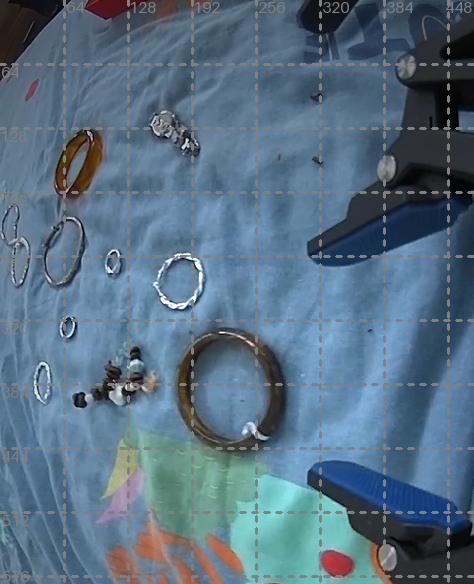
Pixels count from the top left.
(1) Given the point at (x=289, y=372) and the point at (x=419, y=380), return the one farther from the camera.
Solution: point at (x=289, y=372)
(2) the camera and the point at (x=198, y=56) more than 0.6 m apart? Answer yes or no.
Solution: no
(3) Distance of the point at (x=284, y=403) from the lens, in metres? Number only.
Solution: 0.202
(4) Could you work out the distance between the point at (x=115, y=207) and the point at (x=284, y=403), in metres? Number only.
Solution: 0.211
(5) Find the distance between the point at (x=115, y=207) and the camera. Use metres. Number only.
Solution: 0.300
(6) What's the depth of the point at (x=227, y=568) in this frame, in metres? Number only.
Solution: 0.202
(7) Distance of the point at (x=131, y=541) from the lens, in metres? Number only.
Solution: 0.248
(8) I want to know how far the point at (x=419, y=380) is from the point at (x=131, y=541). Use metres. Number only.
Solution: 0.254
